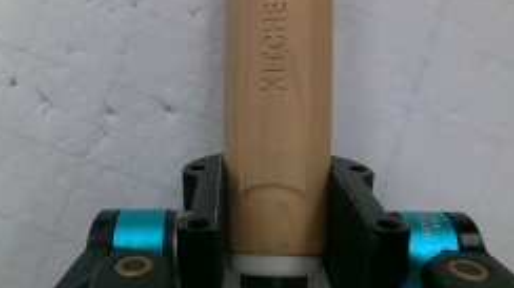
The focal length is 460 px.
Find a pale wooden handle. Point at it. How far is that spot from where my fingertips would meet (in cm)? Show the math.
Where the fingertips would meet: at (269, 202), depth ≈ 11.4 cm
Pale wooden handle: at (277, 76), depth ≈ 8.2 cm
Forward = object depth - fingertip depth = 8.2 - 11.4 = -3.2 cm
Right of the fingertips ≈ -0.1 cm
Down from the fingertips ≈ -2.5 cm
Straight-line distance = √(forward² + right² + down²) = √((-3.2)² + (-0.1)² + (-2.5)²) = 4.1 cm
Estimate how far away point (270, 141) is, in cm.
8.1
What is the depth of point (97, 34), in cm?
11.3
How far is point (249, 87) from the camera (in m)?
0.083
